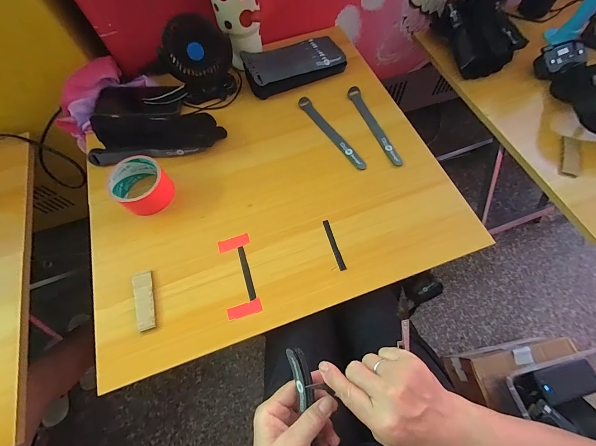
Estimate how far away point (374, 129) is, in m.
0.507
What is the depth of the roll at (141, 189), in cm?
44.3
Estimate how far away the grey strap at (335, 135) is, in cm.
50.7
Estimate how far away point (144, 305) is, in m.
0.388
